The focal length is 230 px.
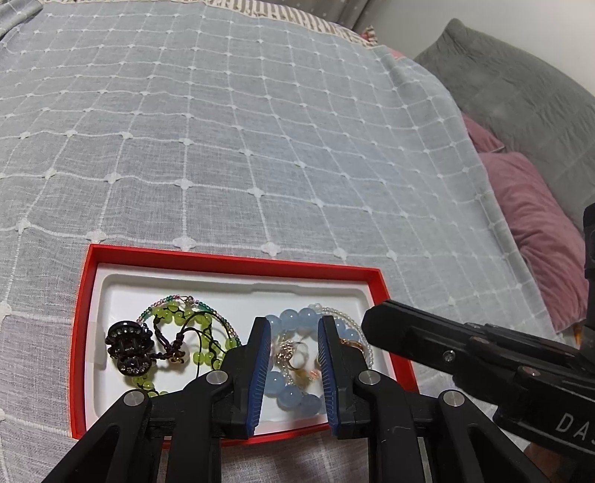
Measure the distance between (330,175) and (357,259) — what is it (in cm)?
13.8

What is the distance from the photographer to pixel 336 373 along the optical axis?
81mm

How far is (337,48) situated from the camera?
23.08 inches

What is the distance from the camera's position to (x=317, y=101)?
0.499m

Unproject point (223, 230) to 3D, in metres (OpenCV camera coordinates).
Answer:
(-0.062, -0.015, 0.220)

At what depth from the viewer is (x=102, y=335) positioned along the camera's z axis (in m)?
0.101

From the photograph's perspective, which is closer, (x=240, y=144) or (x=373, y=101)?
(x=240, y=144)

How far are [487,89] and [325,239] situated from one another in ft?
3.967

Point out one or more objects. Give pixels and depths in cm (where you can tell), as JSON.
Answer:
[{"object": "green bead bracelet", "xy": [179, 316]}, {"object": "gold rings", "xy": [298, 357]}, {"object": "blue bead bracelet", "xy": [298, 394]}, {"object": "bed", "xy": [260, 130], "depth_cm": 35.9}, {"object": "red box", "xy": [231, 260], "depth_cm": 14.0}]

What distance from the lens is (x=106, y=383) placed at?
0.091 m

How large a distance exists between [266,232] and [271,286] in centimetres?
9.2

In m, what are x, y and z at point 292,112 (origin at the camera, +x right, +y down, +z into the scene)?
(-0.009, -0.246, 0.446)

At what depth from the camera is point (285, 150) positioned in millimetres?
347

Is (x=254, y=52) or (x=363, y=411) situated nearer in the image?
(x=363, y=411)

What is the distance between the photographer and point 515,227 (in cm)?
52.0

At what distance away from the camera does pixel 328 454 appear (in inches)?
5.61

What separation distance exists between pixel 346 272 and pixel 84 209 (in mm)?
210
